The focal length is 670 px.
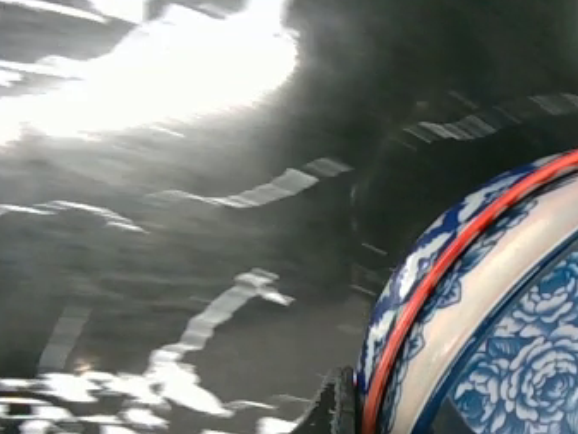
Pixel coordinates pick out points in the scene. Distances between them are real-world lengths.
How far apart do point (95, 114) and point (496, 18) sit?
110mm

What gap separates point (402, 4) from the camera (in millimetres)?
180

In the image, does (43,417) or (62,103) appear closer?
(62,103)

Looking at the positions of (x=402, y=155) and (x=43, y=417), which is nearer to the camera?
(x=402, y=155)

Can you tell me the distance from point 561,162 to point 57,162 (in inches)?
5.34

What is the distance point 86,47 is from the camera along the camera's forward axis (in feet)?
0.62

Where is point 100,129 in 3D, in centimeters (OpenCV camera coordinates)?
(-5.0, -2.3, 19.4)

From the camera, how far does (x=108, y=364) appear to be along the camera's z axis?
212 mm

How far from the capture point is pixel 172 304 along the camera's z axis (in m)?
0.21

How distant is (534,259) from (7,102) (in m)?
0.15

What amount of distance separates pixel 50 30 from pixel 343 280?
0.10m

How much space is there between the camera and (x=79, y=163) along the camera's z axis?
0.20 m

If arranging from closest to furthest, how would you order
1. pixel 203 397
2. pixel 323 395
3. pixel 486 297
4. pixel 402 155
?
pixel 486 297
pixel 323 395
pixel 402 155
pixel 203 397

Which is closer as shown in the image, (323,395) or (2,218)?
(323,395)

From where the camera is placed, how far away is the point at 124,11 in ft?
0.61

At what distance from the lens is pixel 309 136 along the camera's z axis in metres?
0.19

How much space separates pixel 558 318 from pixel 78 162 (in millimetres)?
134

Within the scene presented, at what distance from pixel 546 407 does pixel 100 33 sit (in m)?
0.15

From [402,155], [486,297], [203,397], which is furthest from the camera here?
[203,397]

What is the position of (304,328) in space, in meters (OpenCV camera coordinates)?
(0.005, 0.034, 0.205)

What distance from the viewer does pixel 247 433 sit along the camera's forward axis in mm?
216

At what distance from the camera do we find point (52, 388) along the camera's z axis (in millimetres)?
216

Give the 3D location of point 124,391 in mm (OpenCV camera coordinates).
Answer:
(-51, 55, 215)
